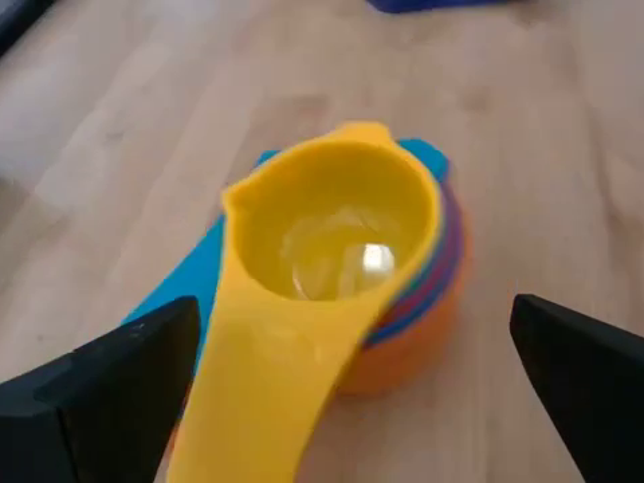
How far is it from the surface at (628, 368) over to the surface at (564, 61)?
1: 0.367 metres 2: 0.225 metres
2
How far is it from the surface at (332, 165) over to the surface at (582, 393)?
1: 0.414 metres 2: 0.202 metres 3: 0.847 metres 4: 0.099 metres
4
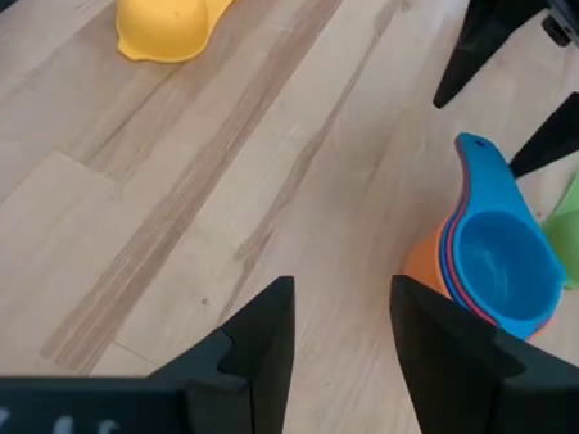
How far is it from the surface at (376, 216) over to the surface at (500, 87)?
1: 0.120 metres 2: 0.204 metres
2
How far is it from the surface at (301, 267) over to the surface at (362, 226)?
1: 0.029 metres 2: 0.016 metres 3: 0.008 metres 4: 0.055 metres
4
